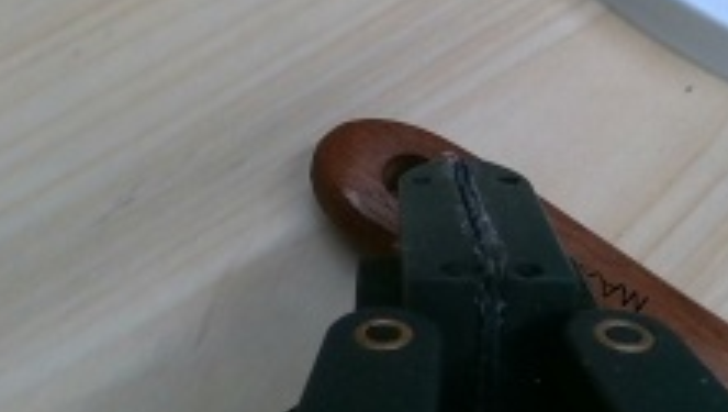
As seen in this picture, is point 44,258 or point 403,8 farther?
point 403,8

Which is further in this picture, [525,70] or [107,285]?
[525,70]

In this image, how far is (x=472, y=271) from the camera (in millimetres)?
79

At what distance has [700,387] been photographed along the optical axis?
6.3cm

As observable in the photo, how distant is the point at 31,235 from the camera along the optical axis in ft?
0.404

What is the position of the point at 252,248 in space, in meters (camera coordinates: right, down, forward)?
(-0.019, 0.007, 0.124)

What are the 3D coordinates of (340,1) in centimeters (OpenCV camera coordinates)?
(-0.5, -4.2, 14.6)

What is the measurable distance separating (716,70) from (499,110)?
0.047 m

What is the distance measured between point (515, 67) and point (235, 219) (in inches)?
2.47

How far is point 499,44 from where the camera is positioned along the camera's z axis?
0.471 feet

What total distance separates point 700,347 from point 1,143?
0.119m

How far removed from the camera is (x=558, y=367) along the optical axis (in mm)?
73

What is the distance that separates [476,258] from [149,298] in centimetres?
6.2

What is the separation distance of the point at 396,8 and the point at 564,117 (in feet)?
0.134

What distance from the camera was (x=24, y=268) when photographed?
121 millimetres

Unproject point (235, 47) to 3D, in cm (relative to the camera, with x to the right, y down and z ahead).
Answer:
(-2.5, -3.1, 14.0)

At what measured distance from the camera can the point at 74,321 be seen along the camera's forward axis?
0.117 meters

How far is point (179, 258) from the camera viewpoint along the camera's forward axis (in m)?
0.123

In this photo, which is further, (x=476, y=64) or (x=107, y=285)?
(x=476, y=64)

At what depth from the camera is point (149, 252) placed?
0.402ft

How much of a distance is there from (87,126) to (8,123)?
1.4 centimetres
